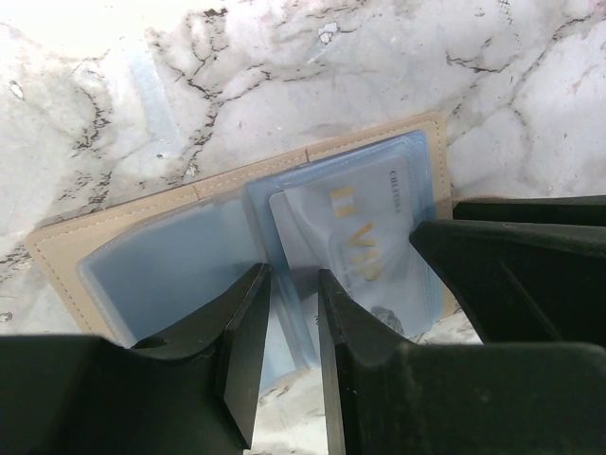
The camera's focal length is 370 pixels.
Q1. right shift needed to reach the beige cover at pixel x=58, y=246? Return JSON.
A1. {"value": false}

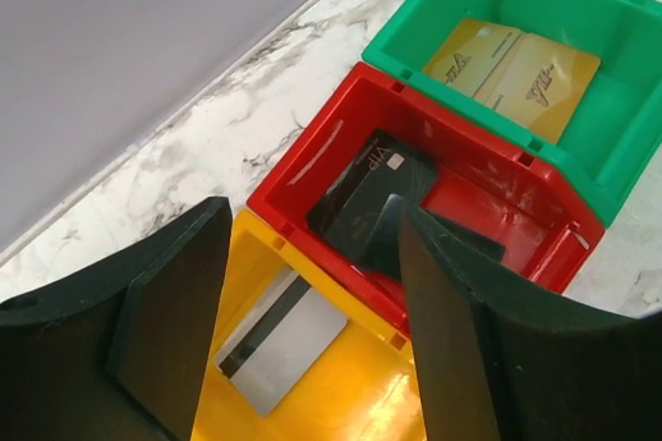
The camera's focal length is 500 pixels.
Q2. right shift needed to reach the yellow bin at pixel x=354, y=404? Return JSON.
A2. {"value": true}

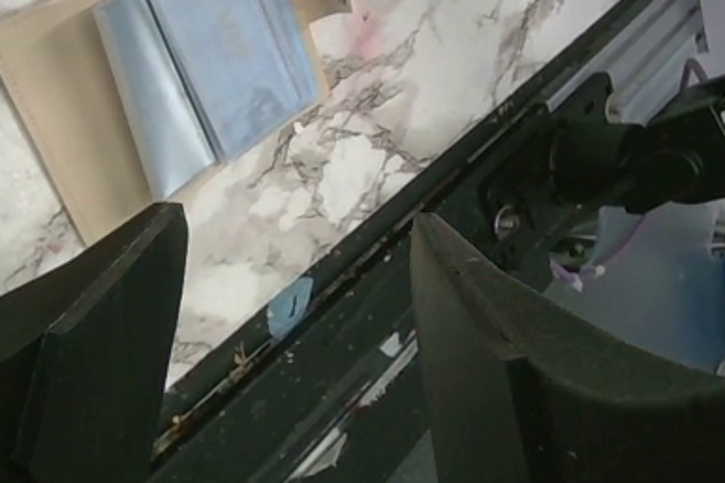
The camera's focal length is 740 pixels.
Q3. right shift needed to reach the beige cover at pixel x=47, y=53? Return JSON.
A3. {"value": false}

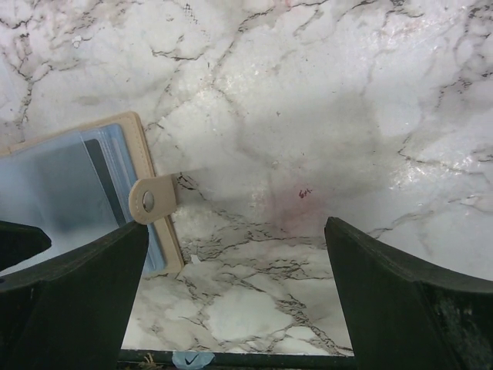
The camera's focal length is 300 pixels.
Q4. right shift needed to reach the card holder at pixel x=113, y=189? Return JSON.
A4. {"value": false}

